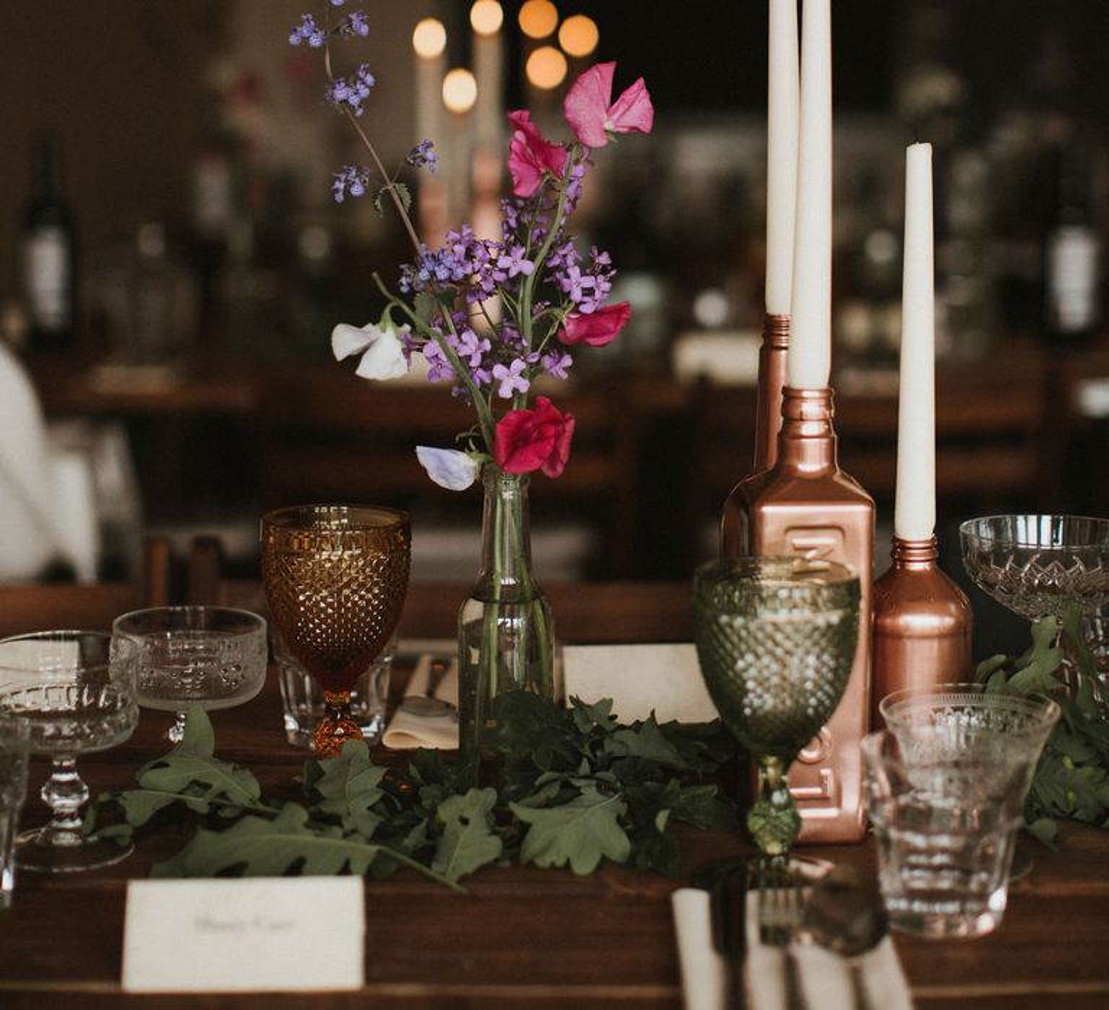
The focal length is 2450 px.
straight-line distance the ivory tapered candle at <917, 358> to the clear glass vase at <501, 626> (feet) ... 1
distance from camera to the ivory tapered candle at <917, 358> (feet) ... 4
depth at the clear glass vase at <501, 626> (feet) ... 5
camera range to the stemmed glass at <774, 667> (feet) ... 4
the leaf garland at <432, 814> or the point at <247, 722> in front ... leaf garland at <432, 814>
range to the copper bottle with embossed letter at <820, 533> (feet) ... 4
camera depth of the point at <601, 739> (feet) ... 5
